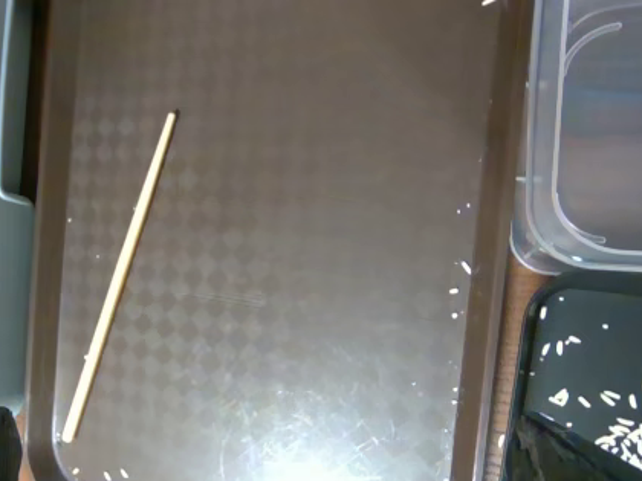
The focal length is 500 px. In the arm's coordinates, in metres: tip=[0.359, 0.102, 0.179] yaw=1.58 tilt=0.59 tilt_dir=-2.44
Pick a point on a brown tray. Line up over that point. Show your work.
Brown tray: at (289, 402)
Where the gripper would land: (395, 343)
Offset right in the image ≈ -0.060 m
Offset up in the image ≈ -0.037 m
Image right, in the arm's axes = (cos(yaw), sin(yaw)) = (cos(1.58), sin(1.58)) = (-0.009, 1.000)
Image up, in the arm's axes = (-sin(yaw), cos(yaw)) = (-1.000, -0.009)
Move = offset right × image right + offset up × image up = -0.060 × (-0.009, 1.000) + (-0.037) × (-1.000, -0.009) = (0.038, -0.060) m
New position = tip + move = (0.359, 0.102) + (0.038, -0.060) = (0.397, 0.042) m
Distance to move = √(0.038² + (-0.060)²) = 0.071 m
Lined up to begin with (within 0.02 m)? 0.071 ≥ 0.02, so no
